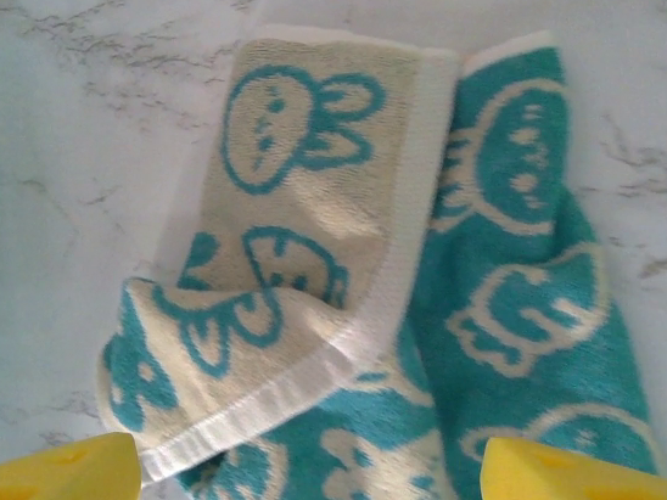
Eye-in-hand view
[request] In the end effector's frame, what's the up/down move from the current aim to the towel at (405, 284)? [cm]
[reply] It's 0.9 cm up.
[request] Distance from the jaw tips to the towel at (405, 284) along the approach axis? [cm]
[reply] Approx. 6.1 cm.
[request] What is the lateral distance, with direction, from the gripper tips to the towel at (405, 284)? [cm]
[reply] Probably 2.8 cm to the right.
